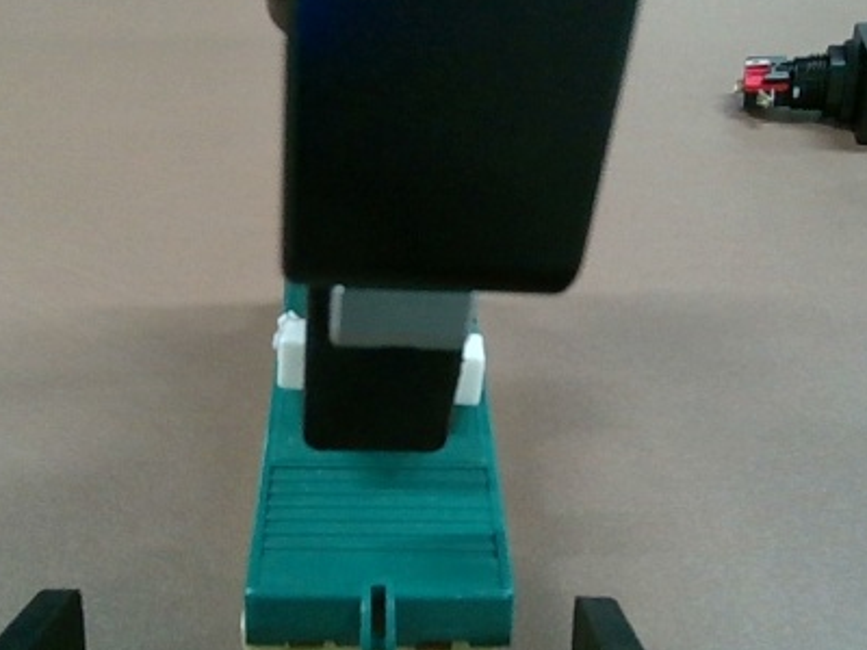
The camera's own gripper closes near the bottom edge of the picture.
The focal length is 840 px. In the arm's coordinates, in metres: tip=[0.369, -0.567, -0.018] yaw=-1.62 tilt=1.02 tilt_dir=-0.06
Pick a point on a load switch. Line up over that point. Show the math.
Load switch: at (378, 544)
Going straight down, the gripper lands at: (329, 645)
Error right in the picture ≈ 0.009 m
Error up in the picture ≈ -0.006 m (measured in the arm's xy plane; from this camera angle, the point appears above the landing spot)
Picture right, in the arm's axes = (cos(yaw), sin(yaw)) = (cos(-1.62), sin(-1.62)) = (-0.049, -0.999)
Picture up, in the arm's axes = (-sin(yaw), cos(yaw)) = (0.999, -0.049)
Move = error right · picture right + error up · picture up = 0.009 · (-0.049, -0.999) + (-0.006) · (0.999, -0.049) = (-0.006, -0.009) m
Target = tip + move = (0.369, -0.567) + (-0.006, -0.009) = (0.363, -0.576) m
Length of the move = √((-0.006)² + (-0.009)²) = 0.011 m
Lined up to begin with (within 0.02 m)? 0.011 < 0.02, so yes
